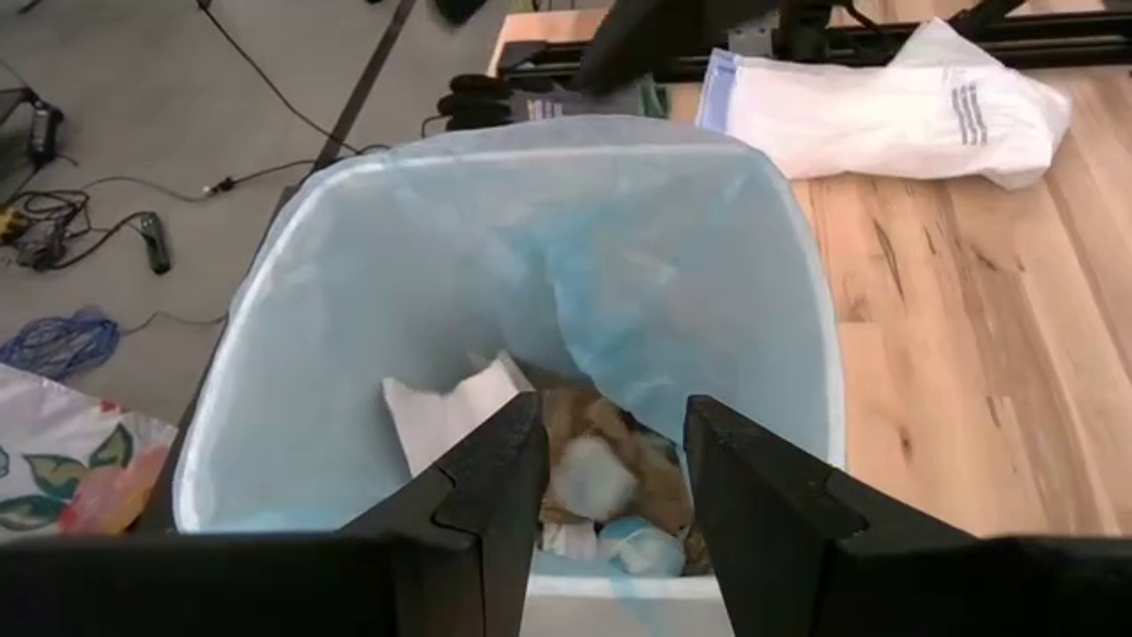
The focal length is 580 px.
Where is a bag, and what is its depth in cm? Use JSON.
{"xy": [529, 230], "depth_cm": 27.8}
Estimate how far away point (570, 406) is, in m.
0.341
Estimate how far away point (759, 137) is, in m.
0.633
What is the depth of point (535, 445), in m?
0.088
